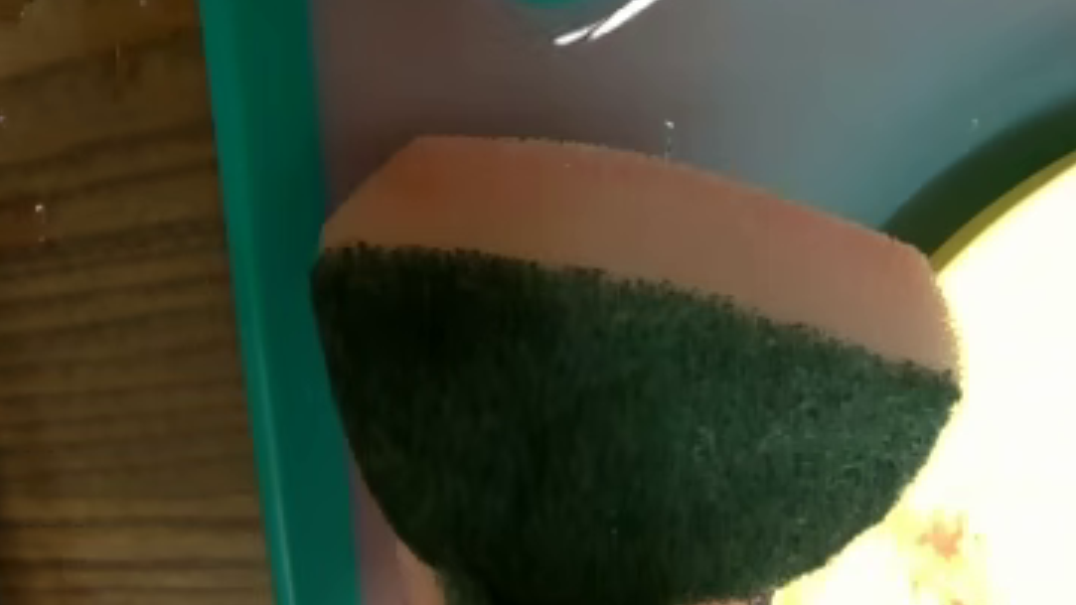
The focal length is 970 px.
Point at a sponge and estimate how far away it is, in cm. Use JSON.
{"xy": [642, 353], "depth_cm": 7.9}
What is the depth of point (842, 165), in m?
0.17
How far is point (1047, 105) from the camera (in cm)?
17.1
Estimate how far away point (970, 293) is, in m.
0.18
